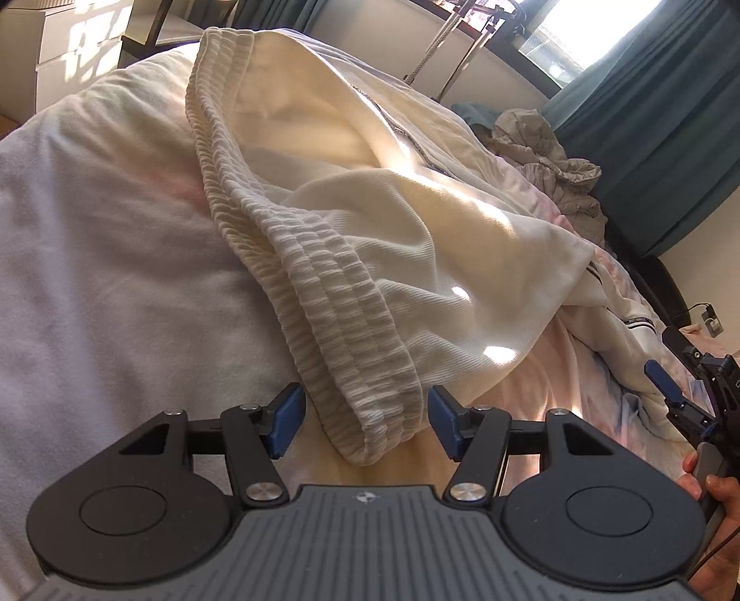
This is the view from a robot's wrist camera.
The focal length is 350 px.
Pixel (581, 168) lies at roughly 1.18 m from the camera.
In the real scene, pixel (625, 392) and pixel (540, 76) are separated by 1.63 m, point to point.
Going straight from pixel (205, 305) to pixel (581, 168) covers 1.55 m.
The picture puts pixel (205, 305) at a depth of 0.16 m.
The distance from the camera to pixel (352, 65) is 0.45 m.
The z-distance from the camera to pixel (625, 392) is 0.45 m.
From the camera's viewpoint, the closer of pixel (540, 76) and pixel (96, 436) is pixel (96, 436).
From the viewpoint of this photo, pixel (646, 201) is 1.45 m away.
